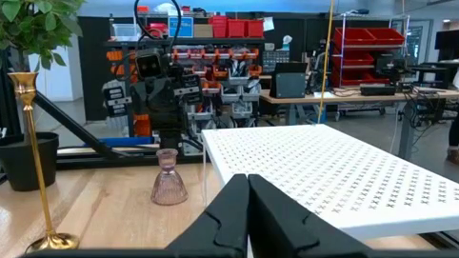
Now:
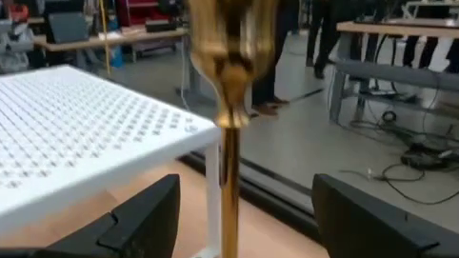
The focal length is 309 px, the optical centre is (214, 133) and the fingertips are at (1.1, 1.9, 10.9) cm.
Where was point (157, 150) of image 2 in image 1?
[452, 218]
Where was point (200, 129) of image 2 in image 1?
out of view
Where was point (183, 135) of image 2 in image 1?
out of view
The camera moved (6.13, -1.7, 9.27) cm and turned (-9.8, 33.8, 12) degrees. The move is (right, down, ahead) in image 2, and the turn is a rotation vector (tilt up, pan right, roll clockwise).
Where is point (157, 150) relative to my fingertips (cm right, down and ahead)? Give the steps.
Match in image 1: (452, 218)
Lens distortion: small
Corrected for the turn = (452, 218) rotated by (9.8, -33.8, -12) degrees = (238, 128)
Shift in x = 238 - 157 = 81 px
Pixels from centre = 238 - 214 = 24 px
Depth = (focal length · move right - pixels from centre · move ahead) / shift = (309 · 6.13 - 24 · 9.27) / 81 = (1894.17 - 222.48) / 81 = 1671.69 / 81 = 20.6 cm
Right of the camera = (x - centre x) · depth / focal length = (157 - 214) · 20.6 / 309 = -3.8 cm
Down from the camera = (y - centre y) · depth / focal length = (150 - 133) · 20.6 / 309 = 1.1 cm
Offset = (right, down, depth) - fingertips = (-3.8, 1.1, 20.6) - (1.1, 1.9, 10.9) = (-4.9, -0.8, 9.7) cm
Between the fingers? no
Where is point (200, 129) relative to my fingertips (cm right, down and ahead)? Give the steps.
Match in image 1: out of view, so can't triangulate
Depth by eye ≈ 23.5 cm
Right of the camera = (x - centre x) · depth / focal length = (200 - 214) · 23.5 / 309 = -1.1 cm
Down from the camera = (y - centre y) · depth / focal length = (129 - 133) · 23.5 / 309 = -0.3 cm
Offset = (right, down, depth) - fingertips = (-1.1, -0.3, 23.5) - (1.1, 1.9, 10.9) = (-2.2, -2.2, 12.6) cm
Between the fingers? no
